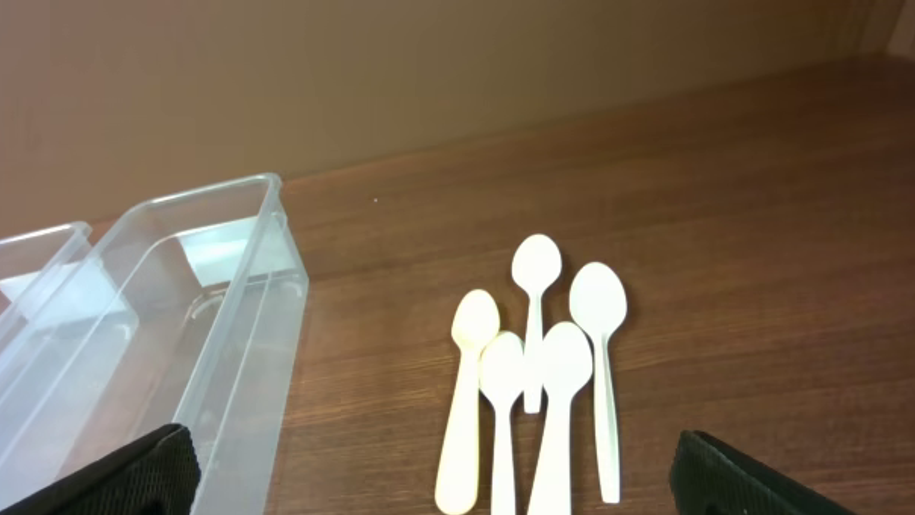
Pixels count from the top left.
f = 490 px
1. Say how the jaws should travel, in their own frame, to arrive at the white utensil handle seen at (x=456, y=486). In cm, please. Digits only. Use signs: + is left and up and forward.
(-1.1, -13.7, 11.3)
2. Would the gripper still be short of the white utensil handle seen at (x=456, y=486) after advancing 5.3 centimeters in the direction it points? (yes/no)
Yes
